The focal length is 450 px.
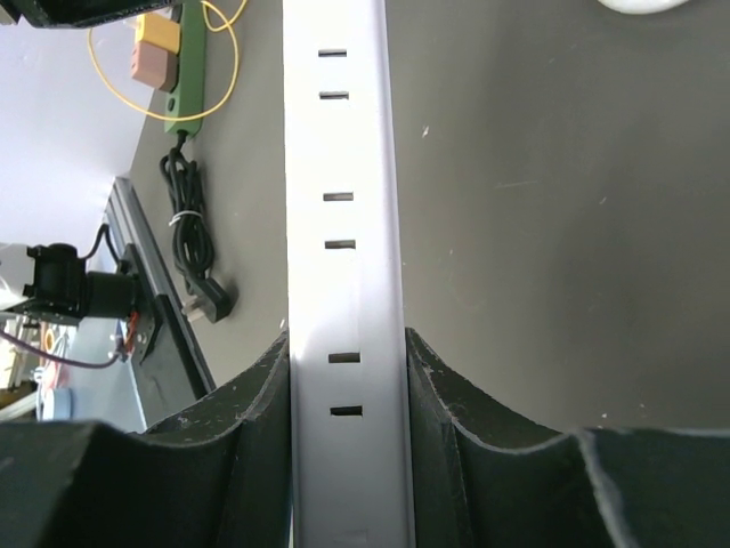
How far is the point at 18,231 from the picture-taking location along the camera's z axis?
2.587 ft

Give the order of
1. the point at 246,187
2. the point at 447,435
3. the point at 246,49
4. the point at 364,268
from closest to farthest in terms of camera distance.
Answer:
1. the point at 447,435
2. the point at 364,268
3. the point at 246,187
4. the point at 246,49

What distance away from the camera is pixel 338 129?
12.2 cm

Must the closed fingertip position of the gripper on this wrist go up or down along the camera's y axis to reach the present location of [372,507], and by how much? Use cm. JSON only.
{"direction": "down", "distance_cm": 3.4}

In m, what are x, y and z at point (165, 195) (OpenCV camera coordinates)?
(-0.270, -0.111, 0.604)

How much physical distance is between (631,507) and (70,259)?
0.647m

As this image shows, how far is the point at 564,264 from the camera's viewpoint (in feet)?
0.663

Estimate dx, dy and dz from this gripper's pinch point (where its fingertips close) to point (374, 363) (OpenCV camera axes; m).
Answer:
(0.006, 0.001, -0.038)

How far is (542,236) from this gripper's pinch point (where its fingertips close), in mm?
114

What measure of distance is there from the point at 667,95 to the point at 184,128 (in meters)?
0.503

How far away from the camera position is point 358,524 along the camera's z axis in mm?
105

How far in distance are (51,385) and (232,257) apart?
739mm

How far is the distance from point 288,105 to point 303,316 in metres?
0.059

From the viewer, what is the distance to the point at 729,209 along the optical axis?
16.0cm

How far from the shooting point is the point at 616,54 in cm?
19.4

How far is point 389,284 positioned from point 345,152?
0.124 ft

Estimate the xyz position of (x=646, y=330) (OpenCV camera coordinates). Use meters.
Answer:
(0.111, 0.021, 0.175)

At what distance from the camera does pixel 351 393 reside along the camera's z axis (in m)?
0.110

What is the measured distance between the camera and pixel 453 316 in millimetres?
243

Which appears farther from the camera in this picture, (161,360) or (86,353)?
(86,353)

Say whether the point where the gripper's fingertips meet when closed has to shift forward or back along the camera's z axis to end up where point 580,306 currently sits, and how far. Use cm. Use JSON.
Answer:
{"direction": "forward", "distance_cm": 4.6}

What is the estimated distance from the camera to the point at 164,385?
0.522m

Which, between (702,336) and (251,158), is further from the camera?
(251,158)

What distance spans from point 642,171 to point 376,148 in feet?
0.416

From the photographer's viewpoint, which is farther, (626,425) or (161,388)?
(161,388)

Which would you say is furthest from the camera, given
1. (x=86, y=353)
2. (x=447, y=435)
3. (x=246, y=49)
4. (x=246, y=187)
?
(x=86, y=353)

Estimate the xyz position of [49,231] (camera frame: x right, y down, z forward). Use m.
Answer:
(-0.581, -0.086, 0.814)
